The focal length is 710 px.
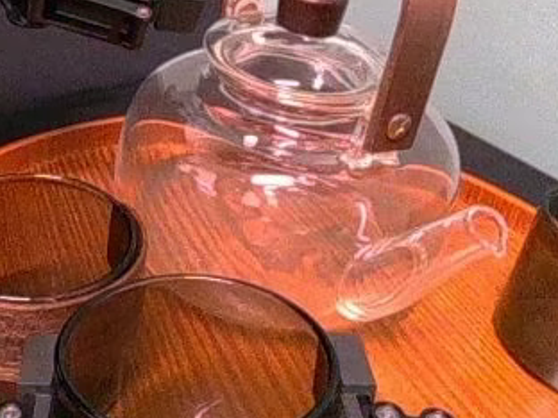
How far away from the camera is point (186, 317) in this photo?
197 mm

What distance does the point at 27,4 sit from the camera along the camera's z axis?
0.835ft

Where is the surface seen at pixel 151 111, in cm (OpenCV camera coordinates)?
(-5.1, -3.9, 27.6)

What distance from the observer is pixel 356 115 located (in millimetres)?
252

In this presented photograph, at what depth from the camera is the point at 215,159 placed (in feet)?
0.846

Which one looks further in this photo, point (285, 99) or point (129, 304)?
point (285, 99)

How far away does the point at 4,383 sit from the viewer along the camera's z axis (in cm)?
20.2

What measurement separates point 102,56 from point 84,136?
14.2cm

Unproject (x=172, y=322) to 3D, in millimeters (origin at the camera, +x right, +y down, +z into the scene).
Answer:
(-30, 31, 197)

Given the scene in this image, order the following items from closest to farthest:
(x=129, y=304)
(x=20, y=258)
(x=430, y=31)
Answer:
(x=129, y=304)
(x=430, y=31)
(x=20, y=258)

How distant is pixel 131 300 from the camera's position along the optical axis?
0.189 metres

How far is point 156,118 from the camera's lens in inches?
10.73

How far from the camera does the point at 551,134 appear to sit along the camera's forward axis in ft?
1.495

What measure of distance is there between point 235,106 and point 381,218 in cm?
6.6

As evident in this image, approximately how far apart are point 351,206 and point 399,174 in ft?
0.069

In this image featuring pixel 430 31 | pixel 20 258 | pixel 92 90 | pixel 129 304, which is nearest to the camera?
pixel 129 304

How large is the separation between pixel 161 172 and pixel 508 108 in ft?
0.932

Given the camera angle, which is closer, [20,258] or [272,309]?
[272,309]

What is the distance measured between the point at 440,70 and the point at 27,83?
28.0cm

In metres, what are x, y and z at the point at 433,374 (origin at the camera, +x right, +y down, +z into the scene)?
(0.057, 0.062, 0.284)

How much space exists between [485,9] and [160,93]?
0.270 metres

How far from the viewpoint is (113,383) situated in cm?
19.0

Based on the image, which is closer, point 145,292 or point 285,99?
point 145,292
